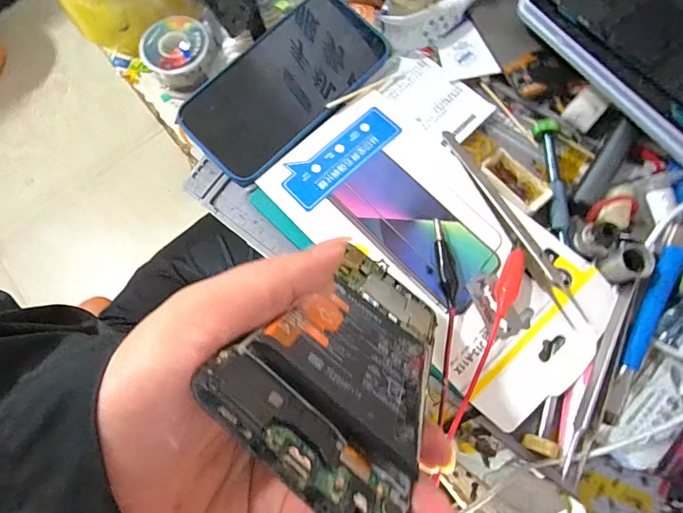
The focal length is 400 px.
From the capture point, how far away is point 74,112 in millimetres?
1129

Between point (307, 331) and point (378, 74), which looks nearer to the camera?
point (307, 331)

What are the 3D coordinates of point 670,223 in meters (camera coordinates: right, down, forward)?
(0.209, -0.021, 0.284)

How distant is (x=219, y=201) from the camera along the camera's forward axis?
298 mm

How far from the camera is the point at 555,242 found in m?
0.288

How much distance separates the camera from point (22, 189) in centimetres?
105.7

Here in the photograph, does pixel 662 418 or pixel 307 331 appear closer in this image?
pixel 307 331

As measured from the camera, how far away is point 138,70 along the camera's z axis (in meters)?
0.330

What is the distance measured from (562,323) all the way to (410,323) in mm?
111

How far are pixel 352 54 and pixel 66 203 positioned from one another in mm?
1075

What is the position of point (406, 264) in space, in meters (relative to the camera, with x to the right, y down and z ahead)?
(0.042, 0.006, 0.280)

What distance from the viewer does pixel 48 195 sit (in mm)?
1061

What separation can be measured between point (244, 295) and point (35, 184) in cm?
127.2

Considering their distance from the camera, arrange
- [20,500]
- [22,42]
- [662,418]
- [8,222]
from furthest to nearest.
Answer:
[22,42] > [8,222] > [662,418] > [20,500]

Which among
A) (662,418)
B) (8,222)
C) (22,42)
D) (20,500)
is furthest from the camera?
(22,42)

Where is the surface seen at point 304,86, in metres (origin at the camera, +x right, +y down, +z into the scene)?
(-0.030, -0.132, 0.312)

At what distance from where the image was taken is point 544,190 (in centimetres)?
29.2

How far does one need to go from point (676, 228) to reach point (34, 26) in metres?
1.627

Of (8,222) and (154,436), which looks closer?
(154,436)

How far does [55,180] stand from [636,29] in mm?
1282

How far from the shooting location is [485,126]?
324 mm

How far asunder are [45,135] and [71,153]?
115 millimetres

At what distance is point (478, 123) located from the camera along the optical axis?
315 millimetres
